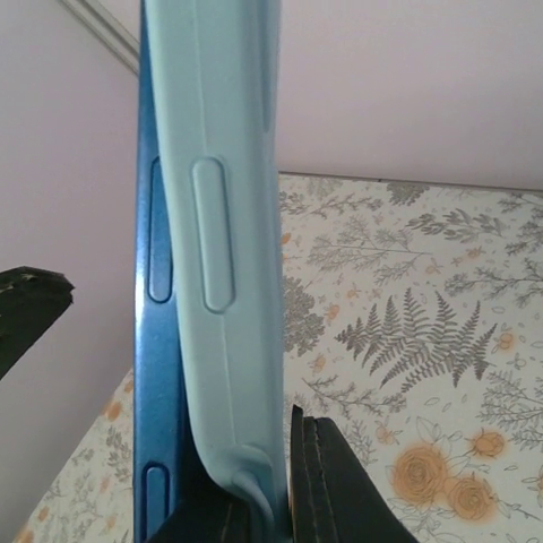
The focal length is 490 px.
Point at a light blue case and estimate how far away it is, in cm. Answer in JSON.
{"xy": [214, 36], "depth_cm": 5.2}
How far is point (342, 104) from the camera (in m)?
0.511
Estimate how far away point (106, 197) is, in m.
0.712
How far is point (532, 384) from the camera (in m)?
0.348
